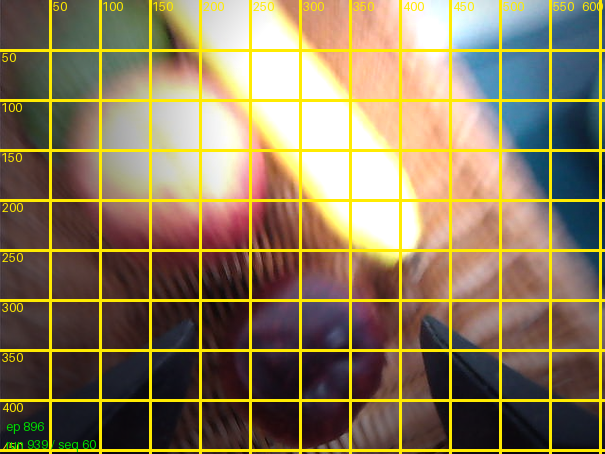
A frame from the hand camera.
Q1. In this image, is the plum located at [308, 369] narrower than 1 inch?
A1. Nope.

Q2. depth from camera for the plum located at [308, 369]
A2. 5.4 inches.

